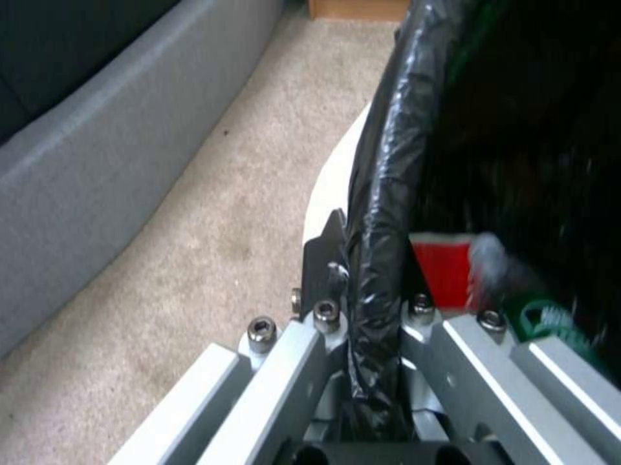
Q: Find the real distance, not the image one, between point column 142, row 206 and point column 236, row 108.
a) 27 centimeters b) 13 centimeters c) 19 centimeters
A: a
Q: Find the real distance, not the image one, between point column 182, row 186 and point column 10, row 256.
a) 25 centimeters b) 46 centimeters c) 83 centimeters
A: a
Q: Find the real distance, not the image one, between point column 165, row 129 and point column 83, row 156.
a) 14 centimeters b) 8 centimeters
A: a
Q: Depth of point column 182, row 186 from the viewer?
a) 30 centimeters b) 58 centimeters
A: b
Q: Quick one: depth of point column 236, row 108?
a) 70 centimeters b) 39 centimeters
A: a
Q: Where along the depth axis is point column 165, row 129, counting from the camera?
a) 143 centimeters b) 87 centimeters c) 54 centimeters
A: c
